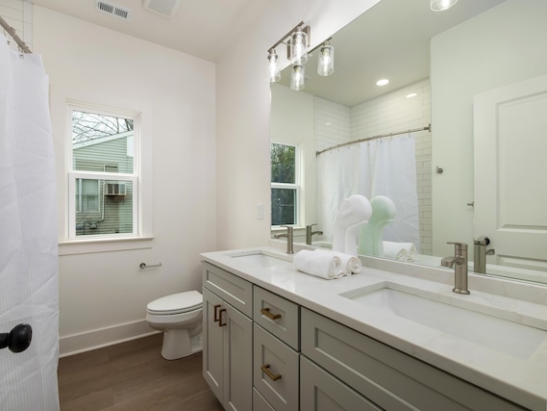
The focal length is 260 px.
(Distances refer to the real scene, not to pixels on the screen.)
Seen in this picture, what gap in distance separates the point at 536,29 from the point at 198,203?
244 centimetres

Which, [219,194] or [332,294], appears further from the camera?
[219,194]

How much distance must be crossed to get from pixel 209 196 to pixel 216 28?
1508 millimetres

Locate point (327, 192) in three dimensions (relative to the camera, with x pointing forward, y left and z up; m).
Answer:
(1.59, -0.32, 0.08)

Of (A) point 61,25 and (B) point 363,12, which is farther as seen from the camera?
(A) point 61,25

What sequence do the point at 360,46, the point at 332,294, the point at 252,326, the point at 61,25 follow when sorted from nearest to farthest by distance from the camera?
1. the point at 332,294
2. the point at 252,326
3. the point at 360,46
4. the point at 61,25

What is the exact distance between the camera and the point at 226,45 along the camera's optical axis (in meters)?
2.44

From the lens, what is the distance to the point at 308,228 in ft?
5.51

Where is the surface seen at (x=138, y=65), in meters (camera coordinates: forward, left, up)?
(2.30, 1.22, 1.26)

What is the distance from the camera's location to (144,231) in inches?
91.5

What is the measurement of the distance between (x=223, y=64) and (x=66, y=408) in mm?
2880

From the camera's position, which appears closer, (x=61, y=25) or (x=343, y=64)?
(x=343, y=64)

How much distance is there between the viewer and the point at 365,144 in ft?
4.44

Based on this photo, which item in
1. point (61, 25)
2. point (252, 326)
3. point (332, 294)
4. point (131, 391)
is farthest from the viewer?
point (61, 25)

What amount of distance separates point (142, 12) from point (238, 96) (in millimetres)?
936

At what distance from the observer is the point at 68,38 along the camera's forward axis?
6.54 feet

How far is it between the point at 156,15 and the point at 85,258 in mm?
2013

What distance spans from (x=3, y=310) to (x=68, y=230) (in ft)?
4.06

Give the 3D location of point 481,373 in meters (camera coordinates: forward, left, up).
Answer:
(0.48, -0.37, -0.30)

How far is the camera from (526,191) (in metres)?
0.87

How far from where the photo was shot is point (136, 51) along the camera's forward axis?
90.1 inches

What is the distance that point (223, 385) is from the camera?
1.35 metres

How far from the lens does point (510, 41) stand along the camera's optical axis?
0.89 metres
